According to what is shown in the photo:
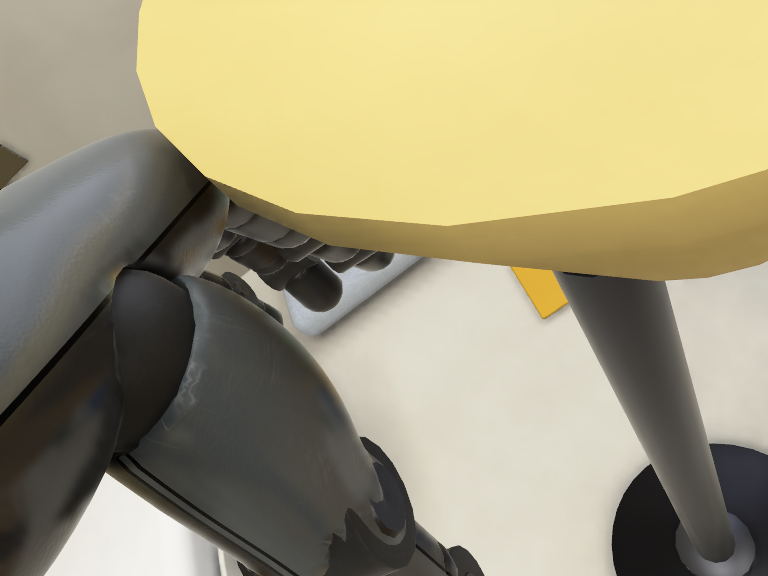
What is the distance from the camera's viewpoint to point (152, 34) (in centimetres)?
11.9

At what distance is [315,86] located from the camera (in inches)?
3.34

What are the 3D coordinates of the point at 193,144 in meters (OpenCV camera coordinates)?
(-0.027, -0.020, 0.094)

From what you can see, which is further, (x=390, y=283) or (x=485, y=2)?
(x=390, y=283)

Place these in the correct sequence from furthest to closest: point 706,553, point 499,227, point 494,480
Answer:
point 494,480
point 706,553
point 499,227

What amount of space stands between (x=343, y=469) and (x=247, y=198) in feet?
0.14

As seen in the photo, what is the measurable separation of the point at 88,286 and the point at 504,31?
0.06 meters

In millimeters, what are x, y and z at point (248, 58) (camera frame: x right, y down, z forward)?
(-20, -33, 97)

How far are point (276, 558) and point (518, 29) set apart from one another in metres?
0.08

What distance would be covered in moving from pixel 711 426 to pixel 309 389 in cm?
60.4

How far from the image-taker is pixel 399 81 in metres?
0.08

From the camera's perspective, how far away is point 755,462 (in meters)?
0.55

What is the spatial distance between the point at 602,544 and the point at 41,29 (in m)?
1.24

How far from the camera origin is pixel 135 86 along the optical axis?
1.33 meters

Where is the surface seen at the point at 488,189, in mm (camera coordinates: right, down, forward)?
(10, -9, 63)

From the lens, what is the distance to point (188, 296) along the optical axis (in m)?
0.09

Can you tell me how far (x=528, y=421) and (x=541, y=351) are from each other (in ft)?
0.26

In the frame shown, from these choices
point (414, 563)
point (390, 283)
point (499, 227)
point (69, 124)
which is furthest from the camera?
point (69, 124)

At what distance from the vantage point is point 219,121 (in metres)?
0.09

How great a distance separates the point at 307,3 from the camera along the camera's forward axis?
9.5 centimetres

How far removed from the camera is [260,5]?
0.10 metres

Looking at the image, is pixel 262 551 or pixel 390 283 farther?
pixel 390 283

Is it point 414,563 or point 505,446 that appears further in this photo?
point 505,446
